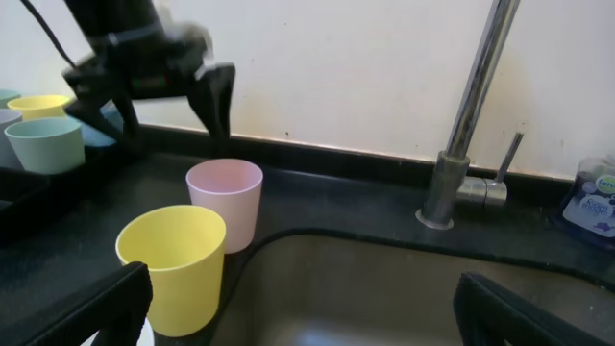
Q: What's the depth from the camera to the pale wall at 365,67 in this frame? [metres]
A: 0.440
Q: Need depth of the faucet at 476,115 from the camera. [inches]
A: 13.6
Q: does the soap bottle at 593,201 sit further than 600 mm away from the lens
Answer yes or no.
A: no
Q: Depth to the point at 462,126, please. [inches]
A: 13.9
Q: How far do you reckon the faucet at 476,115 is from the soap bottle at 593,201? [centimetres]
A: 20.7
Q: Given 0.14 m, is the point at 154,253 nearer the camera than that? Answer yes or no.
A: no
